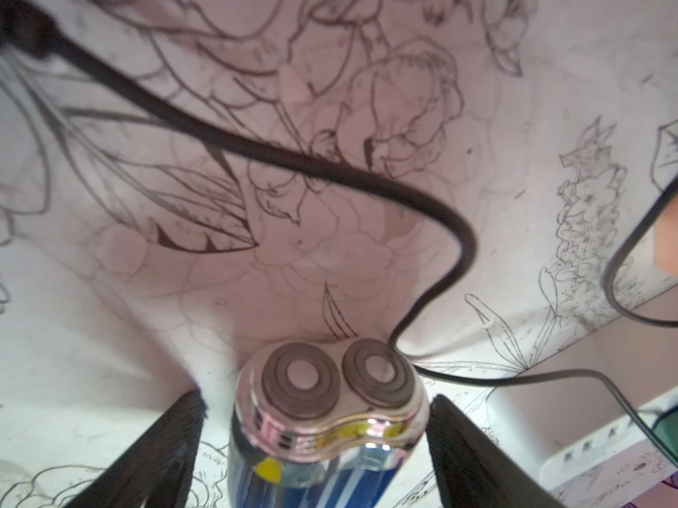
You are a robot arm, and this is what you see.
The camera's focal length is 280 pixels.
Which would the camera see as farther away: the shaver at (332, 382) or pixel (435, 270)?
pixel (435, 270)
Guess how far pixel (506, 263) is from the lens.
around 108 mm
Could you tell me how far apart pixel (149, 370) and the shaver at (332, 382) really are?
around 55 mm
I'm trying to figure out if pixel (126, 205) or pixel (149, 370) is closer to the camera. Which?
pixel (126, 205)
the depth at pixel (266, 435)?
around 67 mm
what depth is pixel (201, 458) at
around 109 mm
